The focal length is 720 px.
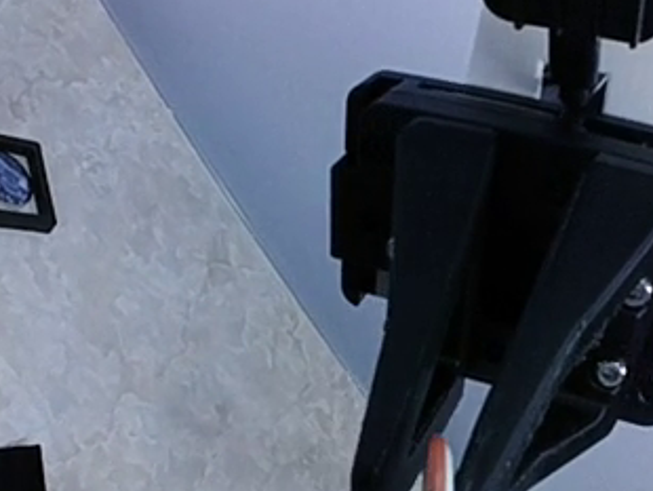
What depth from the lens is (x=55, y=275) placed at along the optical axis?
46.3 cm

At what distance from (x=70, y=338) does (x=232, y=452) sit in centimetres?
14.0

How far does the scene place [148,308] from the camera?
515 mm

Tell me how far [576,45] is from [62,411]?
0.367 metres

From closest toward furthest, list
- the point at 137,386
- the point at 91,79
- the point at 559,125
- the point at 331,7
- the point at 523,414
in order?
the point at 523,414
the point at 559,125
the point at 137,386
the point at 91,79
the point at 331,7

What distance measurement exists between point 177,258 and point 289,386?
0.449 ft

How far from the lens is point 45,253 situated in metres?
0.465

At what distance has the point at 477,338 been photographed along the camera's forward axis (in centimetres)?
15.6

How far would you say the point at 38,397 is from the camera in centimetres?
40.3

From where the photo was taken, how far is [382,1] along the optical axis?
635mm

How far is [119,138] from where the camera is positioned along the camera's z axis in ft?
1.929

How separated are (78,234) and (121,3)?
1.137 ft

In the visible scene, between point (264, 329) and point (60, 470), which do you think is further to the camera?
point (264, 329)

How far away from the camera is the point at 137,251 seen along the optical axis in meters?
0.537

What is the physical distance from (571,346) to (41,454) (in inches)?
13.68

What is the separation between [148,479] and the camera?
1.420ft

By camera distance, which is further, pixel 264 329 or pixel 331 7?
pixel 331 7

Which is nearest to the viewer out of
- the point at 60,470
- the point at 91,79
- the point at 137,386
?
the point at 60,470

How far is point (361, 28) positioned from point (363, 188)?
512 millimetres

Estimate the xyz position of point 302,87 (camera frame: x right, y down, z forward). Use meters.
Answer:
(-0.024, -0.148, 0.683)

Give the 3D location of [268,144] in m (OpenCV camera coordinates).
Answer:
(-0.057, -0.098, 0.709)

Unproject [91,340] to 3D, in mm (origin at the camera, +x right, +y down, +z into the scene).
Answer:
(-153, 59, 459)

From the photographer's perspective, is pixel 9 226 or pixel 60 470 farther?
pixel 9 226
